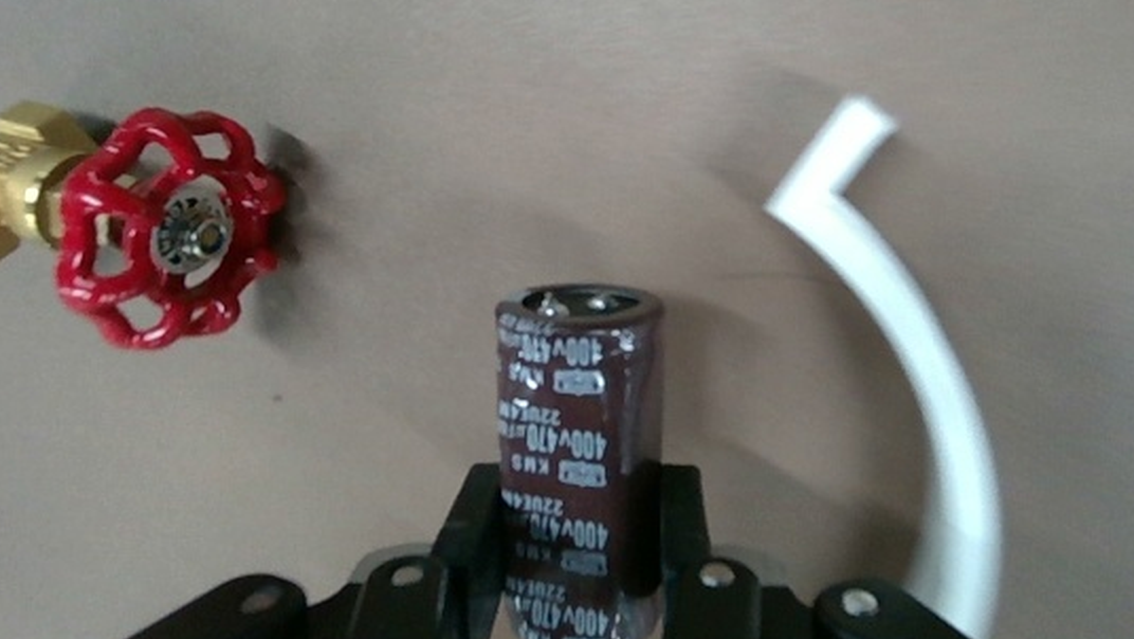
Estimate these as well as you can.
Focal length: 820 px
- Which sits closer to the frame's left border: the electrolytic capacitor or the red valve?
- the red valve
- If this photo were turned upside down, which would then appear lower in it: the red valve or the electrolytic capacitor?
- the red valve
- Reading the image from its left edge, does the electrolytic capacitor come later than the red valve?
- yes
